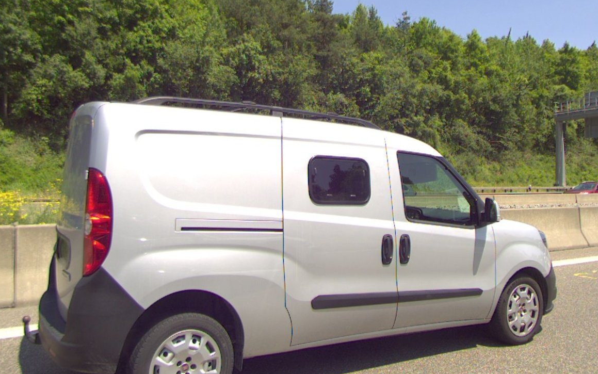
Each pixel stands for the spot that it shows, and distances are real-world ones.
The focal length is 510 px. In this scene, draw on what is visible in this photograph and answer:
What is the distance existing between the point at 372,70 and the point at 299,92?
304 inches

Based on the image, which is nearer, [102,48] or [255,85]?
[102,48]

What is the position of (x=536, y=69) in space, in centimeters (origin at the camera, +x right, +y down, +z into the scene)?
(2836, -1347, 6037)

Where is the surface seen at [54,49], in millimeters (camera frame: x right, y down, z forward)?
(-16023, -8649, 32892)

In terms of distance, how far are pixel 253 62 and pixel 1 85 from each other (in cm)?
1713

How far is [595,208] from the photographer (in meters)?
11.3

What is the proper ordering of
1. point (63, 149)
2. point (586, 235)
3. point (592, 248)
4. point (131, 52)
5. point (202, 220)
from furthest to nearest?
point (131, 52)
point (586, 235)
point (592, 248)
point (202, 220)
point (63, 149)

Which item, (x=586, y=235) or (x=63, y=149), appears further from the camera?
(x=586, y=235)

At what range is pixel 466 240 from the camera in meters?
4.18

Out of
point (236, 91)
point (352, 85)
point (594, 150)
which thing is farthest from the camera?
point (594, 150)

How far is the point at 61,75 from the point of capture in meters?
31.5

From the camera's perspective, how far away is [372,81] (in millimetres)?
45222

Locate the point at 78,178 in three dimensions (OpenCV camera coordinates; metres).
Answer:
(-1.20, -0.05, 2.75)

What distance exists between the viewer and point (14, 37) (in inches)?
1223

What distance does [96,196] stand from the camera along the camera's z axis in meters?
2.78

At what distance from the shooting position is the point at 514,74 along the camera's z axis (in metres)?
58.7

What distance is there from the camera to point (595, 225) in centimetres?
1125

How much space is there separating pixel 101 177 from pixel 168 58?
114ft

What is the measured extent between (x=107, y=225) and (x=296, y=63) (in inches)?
1525

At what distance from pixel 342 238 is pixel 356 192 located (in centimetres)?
36

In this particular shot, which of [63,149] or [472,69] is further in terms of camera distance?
[472,69]

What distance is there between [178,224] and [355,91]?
154 feet

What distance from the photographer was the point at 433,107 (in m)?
50.3
